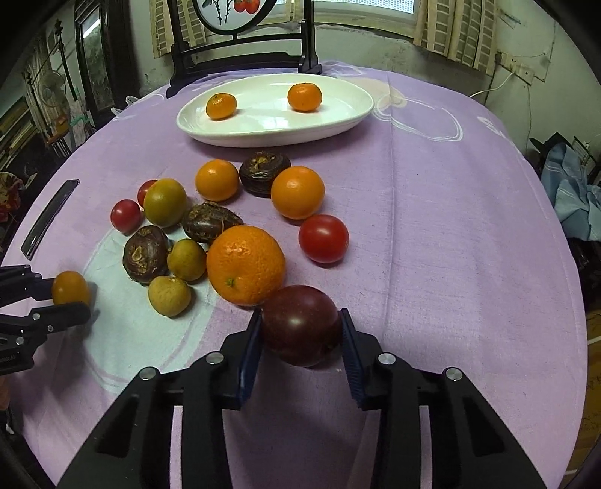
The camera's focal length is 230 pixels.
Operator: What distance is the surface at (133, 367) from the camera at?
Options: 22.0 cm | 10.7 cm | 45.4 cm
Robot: 10.7 cm
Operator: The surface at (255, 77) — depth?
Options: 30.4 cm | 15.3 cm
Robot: 30.4 cm
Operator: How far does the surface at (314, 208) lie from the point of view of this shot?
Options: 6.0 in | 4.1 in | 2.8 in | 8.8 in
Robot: 6.0 in
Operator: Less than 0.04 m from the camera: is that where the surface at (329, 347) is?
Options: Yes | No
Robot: No
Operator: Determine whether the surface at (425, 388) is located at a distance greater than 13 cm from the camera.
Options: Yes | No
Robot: No
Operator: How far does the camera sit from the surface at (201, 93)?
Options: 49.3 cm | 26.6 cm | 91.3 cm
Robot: 26.6 cm
